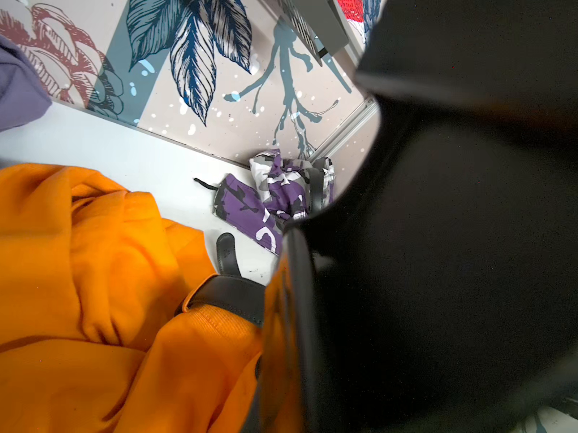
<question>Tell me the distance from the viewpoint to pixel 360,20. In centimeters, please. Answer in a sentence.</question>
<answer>Pixel 360,20 lies at roughly 58.5 cm from the camera.</answer>
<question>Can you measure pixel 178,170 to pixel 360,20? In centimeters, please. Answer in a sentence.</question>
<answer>The estimated distance from pixel 360,20 to pixel 178,170 is 54.6 cm.</answer>
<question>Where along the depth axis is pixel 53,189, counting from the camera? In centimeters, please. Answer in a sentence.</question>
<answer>Looking through the camera, pixel 53,189 is about 19.7 cm away.</answer>
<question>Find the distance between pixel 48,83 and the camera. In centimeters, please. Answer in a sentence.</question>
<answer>The depth of pixel 48,83 is 40.0 cm.</answer>
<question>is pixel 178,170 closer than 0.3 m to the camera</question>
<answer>No.</answer>
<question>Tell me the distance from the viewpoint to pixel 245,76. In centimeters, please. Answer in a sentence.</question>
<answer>Pixel 245,76 has a depth from the camera of 56.5 cm.</answer>
